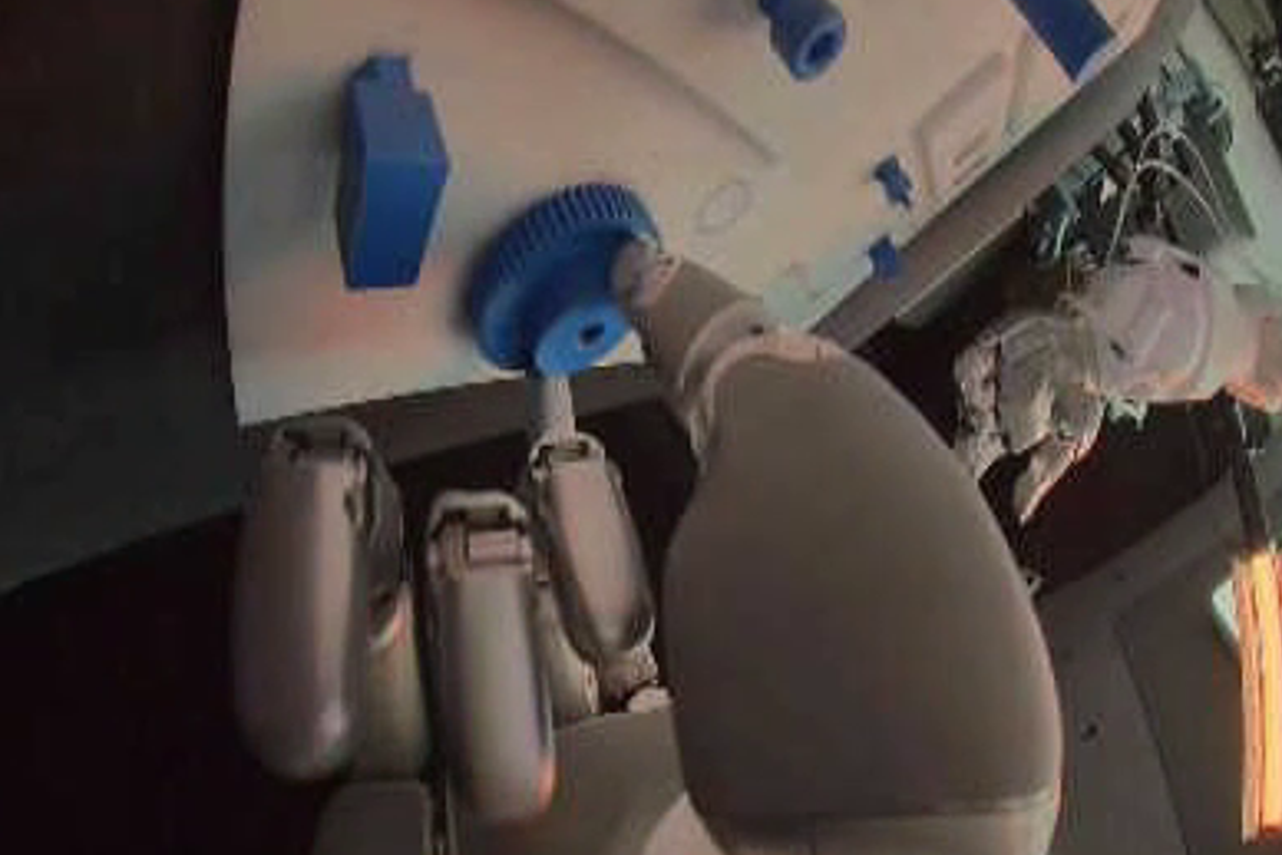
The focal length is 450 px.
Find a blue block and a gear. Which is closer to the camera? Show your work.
Blue block: at (391, 166), depth ~ 4.7 cm
Gear: at (566, 272), depth ~ 10.9 cm
Depths: 4.7 < 10.9
Closer to the camera: blue block
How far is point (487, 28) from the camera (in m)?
0.058
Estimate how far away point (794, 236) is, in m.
0.202
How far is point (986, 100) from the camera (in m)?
0.154
